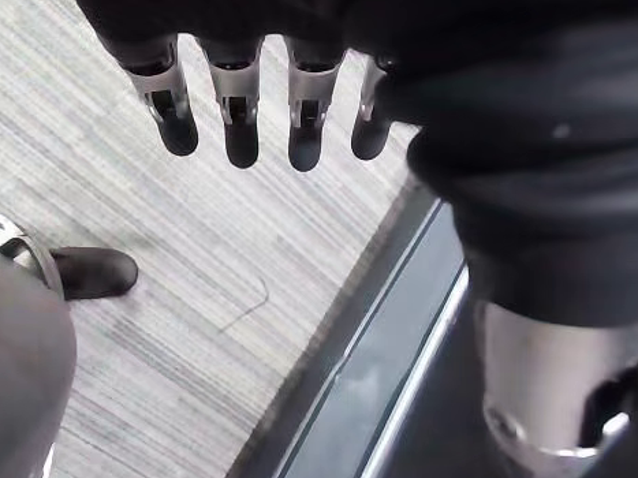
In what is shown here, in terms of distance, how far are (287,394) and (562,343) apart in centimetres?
60.0

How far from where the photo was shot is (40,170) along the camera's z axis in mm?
522

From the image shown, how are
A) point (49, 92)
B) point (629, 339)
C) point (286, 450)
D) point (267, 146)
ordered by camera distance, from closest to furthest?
point (629, 339) → point (286, 450) → point (49, 92) → point (267, 146)

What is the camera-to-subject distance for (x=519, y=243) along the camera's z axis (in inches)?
2.56

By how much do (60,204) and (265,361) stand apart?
0.358 metres

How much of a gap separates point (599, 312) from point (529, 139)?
0.029 meters

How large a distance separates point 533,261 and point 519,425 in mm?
36

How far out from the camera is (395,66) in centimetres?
6.4

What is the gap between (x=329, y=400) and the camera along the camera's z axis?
51.5cm

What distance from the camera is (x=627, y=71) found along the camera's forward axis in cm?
4.9

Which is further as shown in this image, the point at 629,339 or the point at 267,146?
the point at 267,146

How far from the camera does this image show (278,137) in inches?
26.99

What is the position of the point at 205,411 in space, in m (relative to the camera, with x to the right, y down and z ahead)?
(-0.160, 0.244, 0.567)

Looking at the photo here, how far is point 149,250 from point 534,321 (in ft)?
1.866

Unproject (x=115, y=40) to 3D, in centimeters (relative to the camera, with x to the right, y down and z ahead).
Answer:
(-4.9, -4.7, 9.9)

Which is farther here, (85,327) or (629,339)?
(85,327)

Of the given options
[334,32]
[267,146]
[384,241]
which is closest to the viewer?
[334,32]

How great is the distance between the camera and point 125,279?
1.692ft

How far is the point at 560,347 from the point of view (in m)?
0.070

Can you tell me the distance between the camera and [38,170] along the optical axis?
52.1cm

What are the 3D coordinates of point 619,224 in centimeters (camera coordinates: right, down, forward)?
(3.9, -0.2, 5.8)

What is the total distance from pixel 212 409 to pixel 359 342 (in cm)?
23.1

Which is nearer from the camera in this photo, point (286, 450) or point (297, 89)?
point (297, 89)
